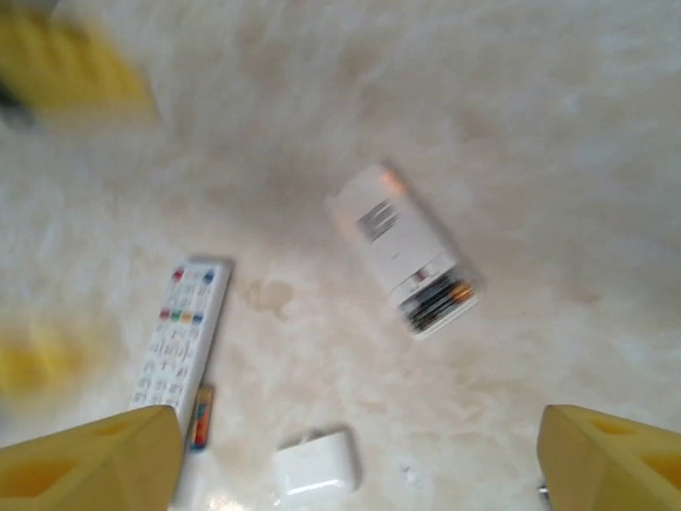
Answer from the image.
Input: How far is it, along the gripper's heading, from the fingertips to the white cover at (317, 467)? Use meters.
Output: about 0.136 m
Input: how far left right up down to get on the white cover at (317, 467)
Use meters.
Output: left: 0.026 m and down: 0.177 m
Input: Sideways adjustment for the button-side-up remote at (179, 341)? Use meters.
Output: left: 0.132 m
Input: Where along the depth axis is the button-side-up remote at (179, 341), counting from the camera? Use meters.
Output: about 0.342 m
